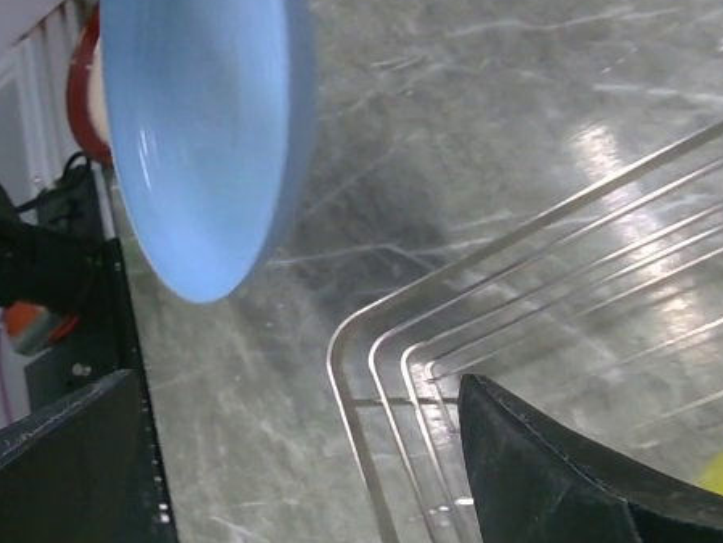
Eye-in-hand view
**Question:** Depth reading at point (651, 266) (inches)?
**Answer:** 13.5 inches

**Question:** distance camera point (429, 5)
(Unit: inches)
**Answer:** 17.4 inches

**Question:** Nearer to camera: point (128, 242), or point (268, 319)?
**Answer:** point (268, 319)

